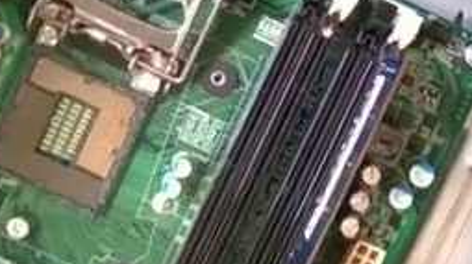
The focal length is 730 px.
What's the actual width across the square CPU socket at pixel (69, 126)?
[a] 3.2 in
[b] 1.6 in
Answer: [b] 1.6 in
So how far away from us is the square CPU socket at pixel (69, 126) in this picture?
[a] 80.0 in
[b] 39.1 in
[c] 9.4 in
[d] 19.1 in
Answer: [c] 9.4 in
